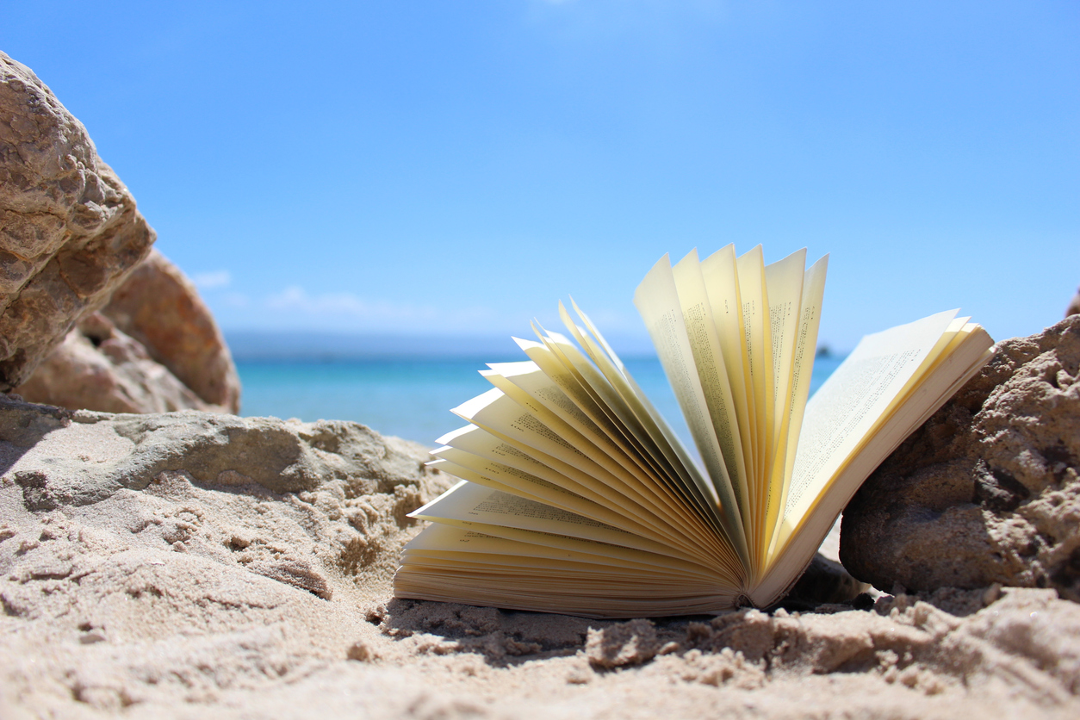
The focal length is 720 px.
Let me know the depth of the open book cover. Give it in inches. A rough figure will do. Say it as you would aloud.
Eight inches
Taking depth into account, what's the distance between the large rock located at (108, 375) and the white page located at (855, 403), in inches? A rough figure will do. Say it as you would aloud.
Twenty-one inches
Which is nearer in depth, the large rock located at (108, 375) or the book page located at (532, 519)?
The book page
